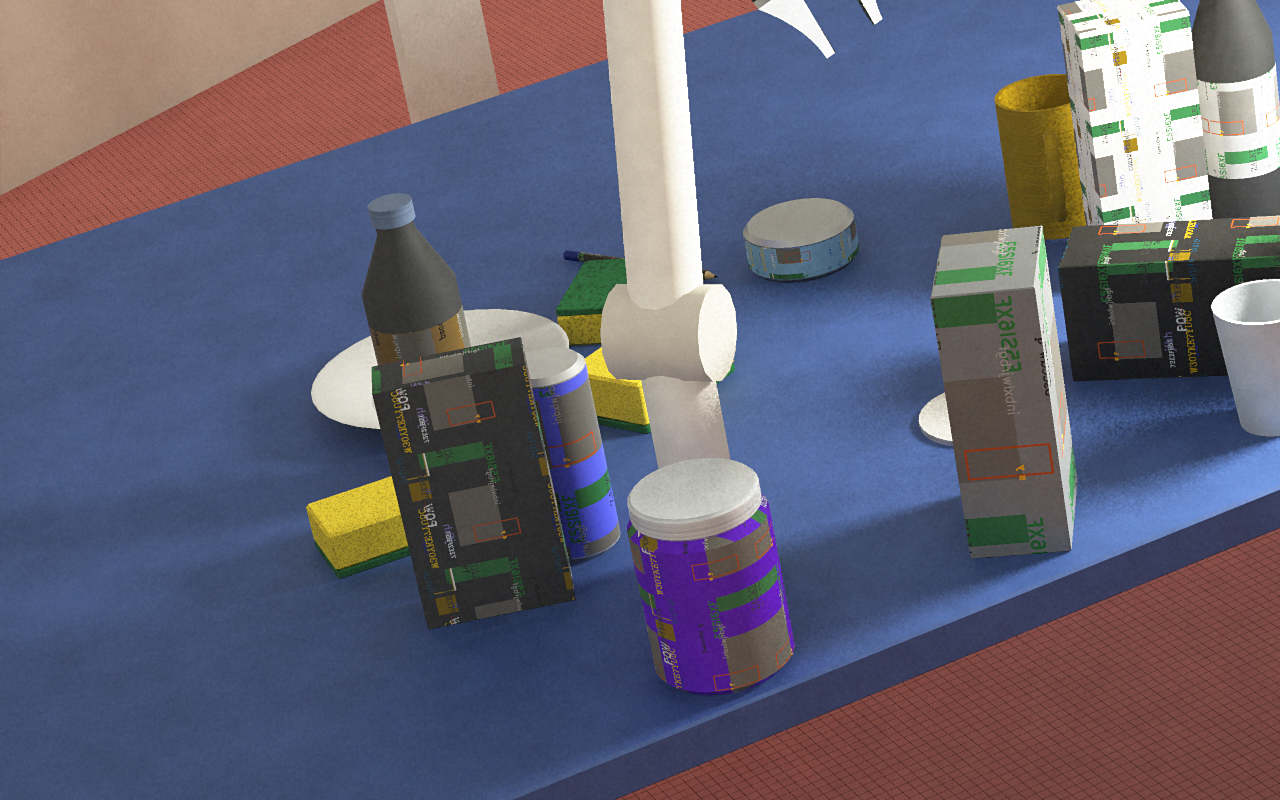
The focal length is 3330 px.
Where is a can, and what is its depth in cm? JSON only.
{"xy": [574, 451], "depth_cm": 213.3}
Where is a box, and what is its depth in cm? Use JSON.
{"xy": [1005, 392], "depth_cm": 202.3}
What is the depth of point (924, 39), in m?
2.92
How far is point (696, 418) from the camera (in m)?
2.05
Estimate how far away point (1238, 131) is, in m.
2.41
